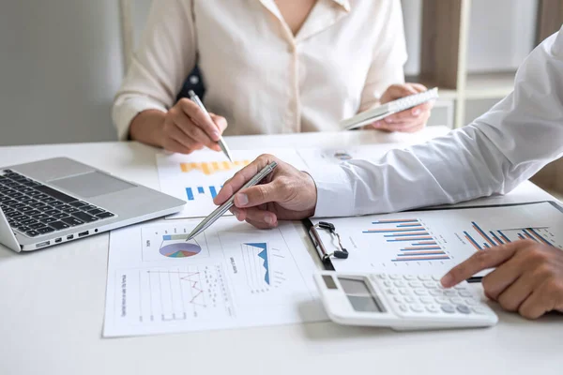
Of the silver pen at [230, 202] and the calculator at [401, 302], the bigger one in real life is the calculator.
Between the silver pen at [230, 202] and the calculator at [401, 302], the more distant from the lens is the silver pen.
